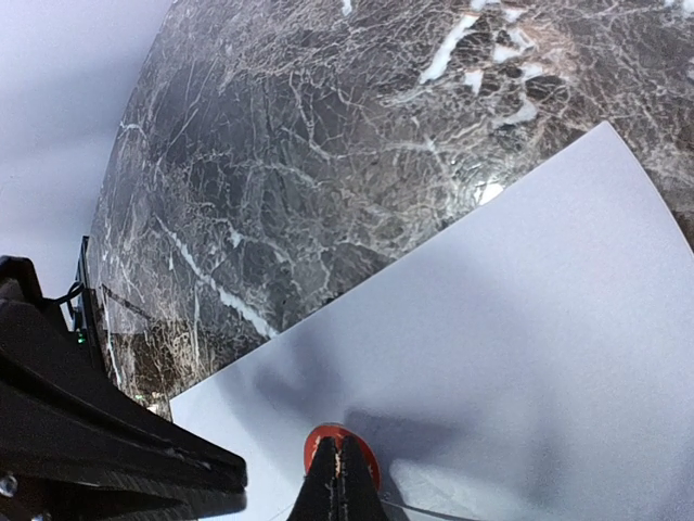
Q: Along the viewing direction, how far away is the spot at pixel (363, 328)?
A: 13.9 centimeters
B: 9.9 centimeters
A: B
Q: Compute the depth of the spot at pixel (290, 371) in camera coordinates.
A: 5.7 centimeters
B: 11.8 centimeters
A: B
Q: Depth to the spot at pixel (437, 326), please.
A: 12.7 centimeters
B: 5.6 centimeters
C: 3.7 centimeters
D: 8.4 centimeters
A: D
